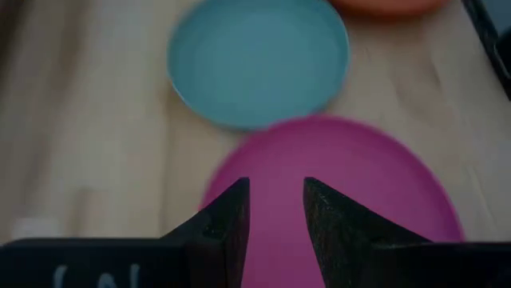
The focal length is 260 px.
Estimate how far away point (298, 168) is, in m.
0.233
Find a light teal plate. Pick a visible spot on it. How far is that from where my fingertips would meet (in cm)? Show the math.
Where the fingertips would meet: pixel (281, 192), depth ~ 11.0 cm
Light teal plate: pixel (258, 57), depth ~ 28.0 cm
Ahead = object depth - fingertip depth = 28.0 - 11.0 = 17.0 cm
Right of the fingertips ~ -0.9 cm
Down from the fingertips ~ -11.6 cm
Total distance = sqrt(ahead**2 + right**2 + down**2) = sqrt(17.0**2 + (-0.9)**2 + (-11.6)**2) = 20.6 cm
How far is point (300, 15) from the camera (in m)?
0.292
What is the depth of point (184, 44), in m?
0.282
